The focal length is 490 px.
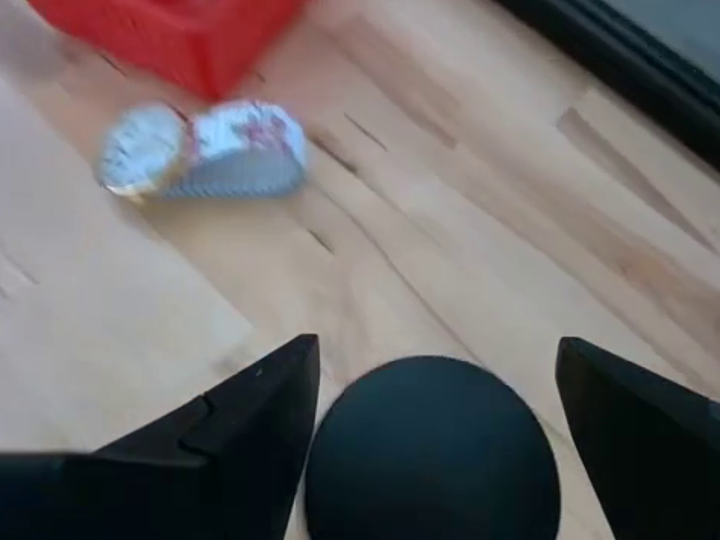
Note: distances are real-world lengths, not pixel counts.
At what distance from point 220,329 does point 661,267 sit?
0.657ft

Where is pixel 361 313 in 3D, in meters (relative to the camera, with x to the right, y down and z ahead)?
(0.001, 0.018, 0.201)

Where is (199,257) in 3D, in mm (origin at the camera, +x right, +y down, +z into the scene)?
(-64, -5, 203)

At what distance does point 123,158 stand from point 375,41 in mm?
141

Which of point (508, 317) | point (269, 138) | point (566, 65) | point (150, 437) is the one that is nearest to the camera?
point (150, 437)

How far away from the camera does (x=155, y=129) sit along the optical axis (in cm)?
19.6

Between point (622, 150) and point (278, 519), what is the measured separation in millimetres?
248

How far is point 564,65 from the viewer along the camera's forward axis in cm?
26.9

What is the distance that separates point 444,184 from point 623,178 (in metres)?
0.096

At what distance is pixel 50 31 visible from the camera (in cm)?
23.9

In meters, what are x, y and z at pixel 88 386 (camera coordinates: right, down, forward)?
(-0.096, 0.041, 0.180)

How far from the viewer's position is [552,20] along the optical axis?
0.880 ft

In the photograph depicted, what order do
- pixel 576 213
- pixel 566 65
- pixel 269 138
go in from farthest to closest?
1. pixel 566 65
2. pixel 576 213
3. pixel 269 138

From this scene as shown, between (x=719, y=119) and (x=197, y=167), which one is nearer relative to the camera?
(x=197, y=167)

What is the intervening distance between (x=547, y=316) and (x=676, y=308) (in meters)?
0.065

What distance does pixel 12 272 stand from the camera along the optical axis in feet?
0.633

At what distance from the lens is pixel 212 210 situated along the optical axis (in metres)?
0.211

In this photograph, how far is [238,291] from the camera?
0.199 m

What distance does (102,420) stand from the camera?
17.6 cm

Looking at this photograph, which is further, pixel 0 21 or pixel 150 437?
pixel 0 21

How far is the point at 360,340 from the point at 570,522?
4.08 inches

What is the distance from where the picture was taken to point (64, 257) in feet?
0.647
